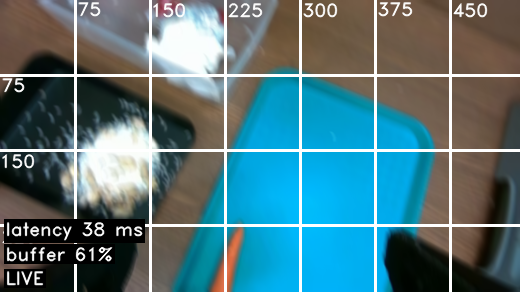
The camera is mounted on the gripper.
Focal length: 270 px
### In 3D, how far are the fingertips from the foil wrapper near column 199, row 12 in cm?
About 40.0 cm.

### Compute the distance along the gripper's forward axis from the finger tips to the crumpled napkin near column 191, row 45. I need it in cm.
About 36.5 cm.

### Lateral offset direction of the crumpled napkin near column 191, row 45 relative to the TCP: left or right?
Left.

